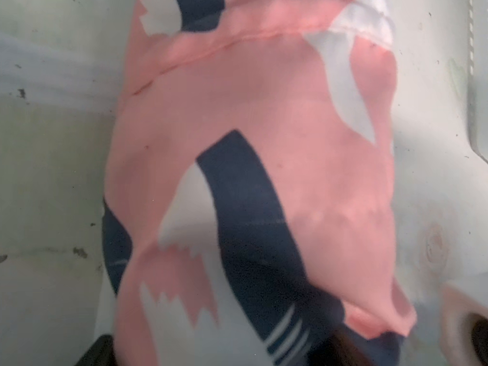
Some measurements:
range to the fabric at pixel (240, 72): 7 cm
